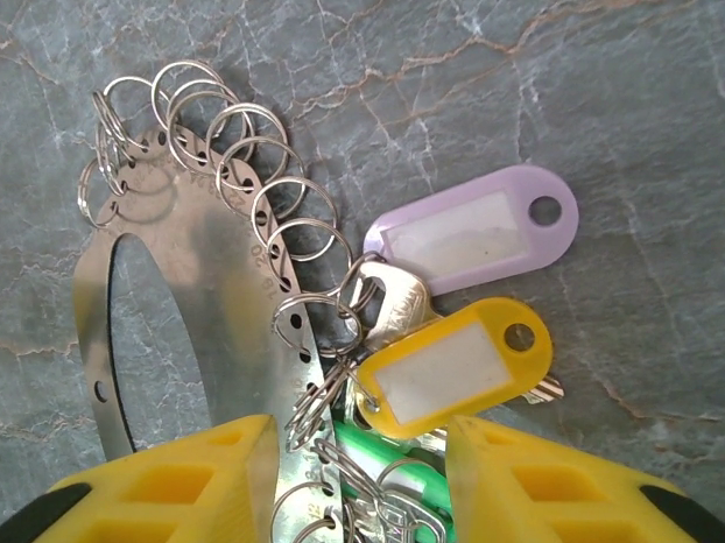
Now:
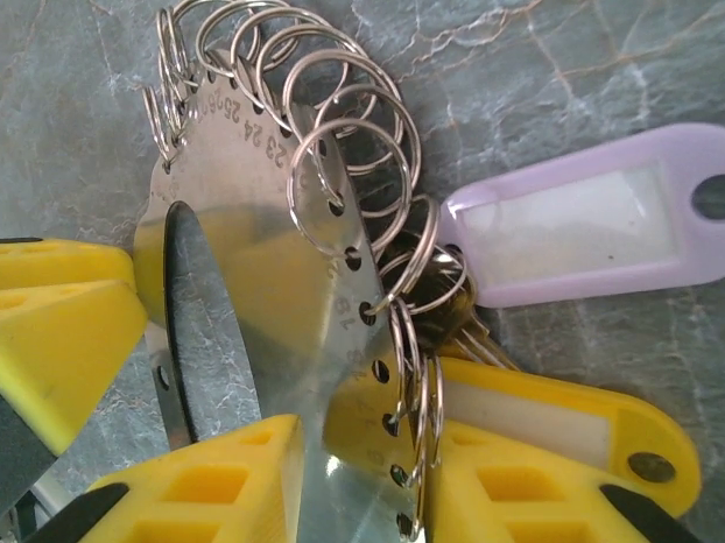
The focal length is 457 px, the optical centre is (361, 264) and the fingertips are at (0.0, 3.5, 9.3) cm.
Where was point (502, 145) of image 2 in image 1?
[353, 171]
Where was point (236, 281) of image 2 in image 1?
[180, 288]
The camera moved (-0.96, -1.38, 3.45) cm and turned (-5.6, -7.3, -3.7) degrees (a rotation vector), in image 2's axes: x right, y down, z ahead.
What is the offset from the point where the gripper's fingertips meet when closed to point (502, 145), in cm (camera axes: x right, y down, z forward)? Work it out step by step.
In image 1: (353, 171)
Lens distortion: small
Without the rotation = (353, 171) rotated by (5.6, 7.3, 3.7) degrees = (420, 124)
Shift in x = 420 − 502 = -82 px
Pixels from centre = 420 − 361 = 59 px
Depth = (focal length × move right − pixels from centre × move ahead) ÷ shift = (457 × (-0.96) − 59 × 3.45) ÷ (-82) = (-438.72 − 203.55) ÷ (-82) = -642.27 ÷ (-82) = 7.8 cm
Right of the camera = (x − centre x) × depth ÷ focal length = (502 − 361) × 7.8 ÷ 457 = 2.4 cm
Down from the camera = (y − centre y) × depth ÷ focal length = (145 − 264) × 7.8 ÷ 457 = -2.0 cm
Offset = (right, down, depth) − fingertips = (2.4, -2.0, 7.8) − (0.0, 3.5, 9.3) = (2.4, -5.5, -1.5) cm
Between the fingers? no
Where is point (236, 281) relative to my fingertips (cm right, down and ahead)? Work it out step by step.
In image 1: (180, 288)
Lens distortion: small
Without the rotation = (180, 288) rotated by (5.6, 7.3, 3.7) degrees = (245, 234)
Shift in y = 234 − 281 = -47 px
Pixels from centre = 234 − 264 = -30 px
Depth = (focal length × move down − pixels from centre × move ahead) ÷ shift = (457 × (-1.38) − (-30) × 3.45) ÷ (-47) = (-630.66 − (-103.5)) ÷ (-47) = -527.16 ÷ (-47) = 11.2 cm
Right of the camera = (x − centre x) × depth ÷ focal length = (236 − 361) × 11.2 ÷ 457 = -3.1 cm
Down from the camera = (y − centre y) × depth ÷ focal length = (281 − 264) × 11.2 ÷ 457 = 0.4 cm
Offset = (right, down, depth) − fingertips = (-3.1, 0.4, 11.2) − (0.0, 3.5, 9.3) = (-3.1, -3.1, 1.9) cm
Between the fingers? no
